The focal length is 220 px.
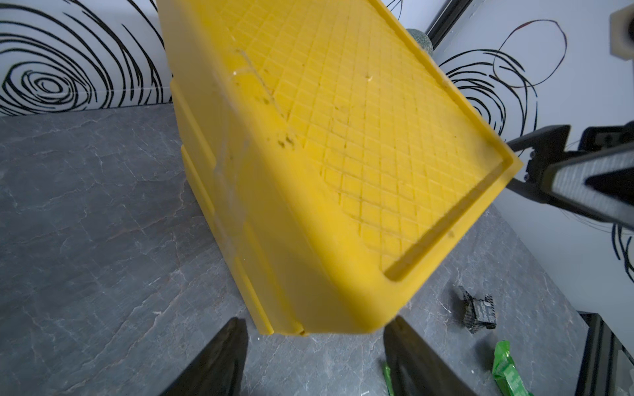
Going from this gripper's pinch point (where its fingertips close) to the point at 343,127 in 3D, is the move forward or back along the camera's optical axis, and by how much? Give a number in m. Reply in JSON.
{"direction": "forward", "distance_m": 0.019}

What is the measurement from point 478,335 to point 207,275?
43.1cm

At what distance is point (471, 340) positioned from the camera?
357mm

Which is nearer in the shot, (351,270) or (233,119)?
(351,270)

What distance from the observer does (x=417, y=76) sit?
0.173 meters

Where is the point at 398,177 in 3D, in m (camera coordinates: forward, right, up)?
(0.113, 0.043, 0.011)

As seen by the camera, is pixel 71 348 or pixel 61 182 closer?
pixel 71 348

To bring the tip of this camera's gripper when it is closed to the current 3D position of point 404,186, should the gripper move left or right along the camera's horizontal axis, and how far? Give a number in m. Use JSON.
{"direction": "right", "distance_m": 0.045}

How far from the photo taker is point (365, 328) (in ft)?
0.251

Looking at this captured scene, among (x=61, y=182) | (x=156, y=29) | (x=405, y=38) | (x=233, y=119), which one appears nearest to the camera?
(x=233, y=119)

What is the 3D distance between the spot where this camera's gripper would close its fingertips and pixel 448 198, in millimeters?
92

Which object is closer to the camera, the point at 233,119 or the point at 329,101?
the point at 233,119

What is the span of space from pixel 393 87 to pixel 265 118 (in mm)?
106

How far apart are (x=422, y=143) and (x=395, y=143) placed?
2.3 centimetres

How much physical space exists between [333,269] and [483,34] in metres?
0.721

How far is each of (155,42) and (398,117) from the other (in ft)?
1.126

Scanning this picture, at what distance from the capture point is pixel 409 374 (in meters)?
0.073

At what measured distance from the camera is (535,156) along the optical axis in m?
0.211

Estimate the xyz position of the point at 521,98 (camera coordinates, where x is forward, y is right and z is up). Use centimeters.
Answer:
(51.1, 47.8, 22.0)

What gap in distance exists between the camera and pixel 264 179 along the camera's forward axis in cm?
9.4

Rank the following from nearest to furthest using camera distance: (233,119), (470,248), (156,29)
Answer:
(233,119)
(156,29)
(470,248)

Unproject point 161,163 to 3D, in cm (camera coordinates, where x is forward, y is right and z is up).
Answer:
(29.3, -20.2, 4.5)

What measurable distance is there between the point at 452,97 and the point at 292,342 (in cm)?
28.2

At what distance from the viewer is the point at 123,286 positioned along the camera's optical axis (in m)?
0.225

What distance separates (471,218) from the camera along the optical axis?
0.117 meters

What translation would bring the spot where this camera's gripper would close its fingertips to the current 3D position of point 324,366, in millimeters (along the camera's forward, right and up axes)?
(166, 12, -133)

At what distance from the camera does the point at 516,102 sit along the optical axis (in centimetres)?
51.9
